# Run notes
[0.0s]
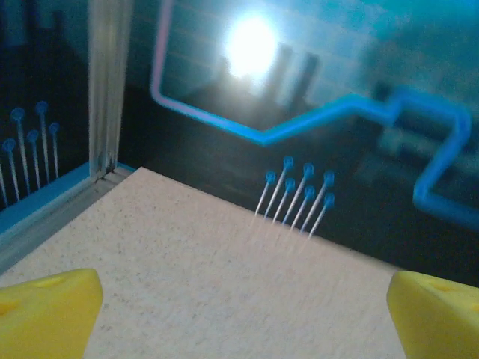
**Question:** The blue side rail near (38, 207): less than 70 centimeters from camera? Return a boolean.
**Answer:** true

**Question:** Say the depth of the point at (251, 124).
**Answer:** 48.7 centimeters

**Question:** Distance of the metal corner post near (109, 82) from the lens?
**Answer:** 49.2 centimeters

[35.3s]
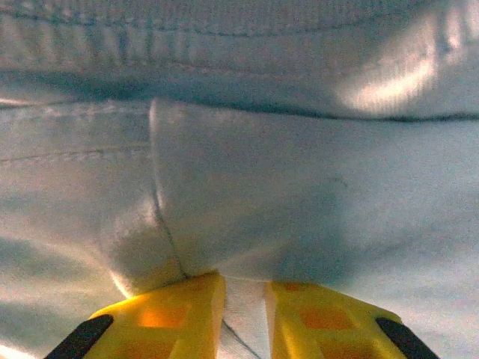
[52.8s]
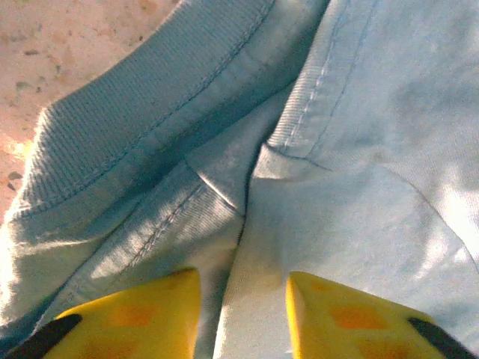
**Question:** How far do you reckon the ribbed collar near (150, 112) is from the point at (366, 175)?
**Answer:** 7.5 centimeters

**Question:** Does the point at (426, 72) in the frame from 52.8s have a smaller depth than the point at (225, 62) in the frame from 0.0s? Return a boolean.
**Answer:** true

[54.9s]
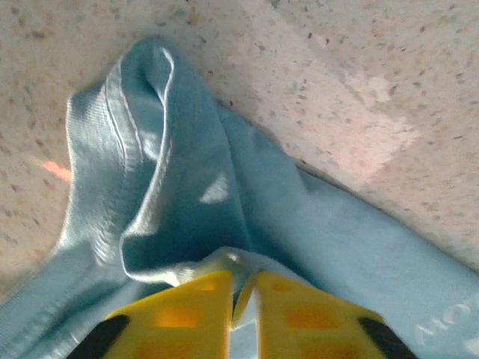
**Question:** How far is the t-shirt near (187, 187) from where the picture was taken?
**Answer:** 11.4 centimeters

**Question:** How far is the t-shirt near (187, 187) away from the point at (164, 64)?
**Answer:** 4.5 centimeters

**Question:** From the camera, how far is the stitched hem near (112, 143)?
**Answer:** 11.0 centimeters

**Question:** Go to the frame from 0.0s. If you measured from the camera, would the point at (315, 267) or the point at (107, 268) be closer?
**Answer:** the point at (107, 268)

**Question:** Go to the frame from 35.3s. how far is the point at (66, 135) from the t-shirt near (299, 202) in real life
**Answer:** 5.7 centimeters

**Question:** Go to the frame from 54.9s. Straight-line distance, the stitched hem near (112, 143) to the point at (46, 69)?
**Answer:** 3.2 centimeters

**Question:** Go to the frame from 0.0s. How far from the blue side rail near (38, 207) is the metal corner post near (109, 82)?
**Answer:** 23.1 centimeters

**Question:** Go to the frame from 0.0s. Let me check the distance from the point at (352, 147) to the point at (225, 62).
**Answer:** 24.1 centimeters

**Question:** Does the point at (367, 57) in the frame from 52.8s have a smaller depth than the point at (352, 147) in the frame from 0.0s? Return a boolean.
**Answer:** true

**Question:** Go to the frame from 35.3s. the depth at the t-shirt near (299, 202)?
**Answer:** 7.2 centimeters

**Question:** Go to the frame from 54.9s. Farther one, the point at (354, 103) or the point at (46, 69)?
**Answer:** the point at (354, 103)

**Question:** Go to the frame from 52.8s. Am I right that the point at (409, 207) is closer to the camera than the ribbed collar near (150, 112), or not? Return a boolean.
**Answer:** false

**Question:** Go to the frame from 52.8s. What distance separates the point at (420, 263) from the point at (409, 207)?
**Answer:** 3.3 centimeters

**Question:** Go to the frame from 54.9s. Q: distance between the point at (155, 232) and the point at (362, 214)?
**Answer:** 9.7 centimeters

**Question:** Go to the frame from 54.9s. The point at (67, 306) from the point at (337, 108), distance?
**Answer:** 15.6 centimeters

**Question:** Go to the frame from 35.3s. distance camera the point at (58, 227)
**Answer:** 7.4 centimeters

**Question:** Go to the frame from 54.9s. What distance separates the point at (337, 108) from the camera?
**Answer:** 11.9 centimeters

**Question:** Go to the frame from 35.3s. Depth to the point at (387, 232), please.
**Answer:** 7.8 centimeters

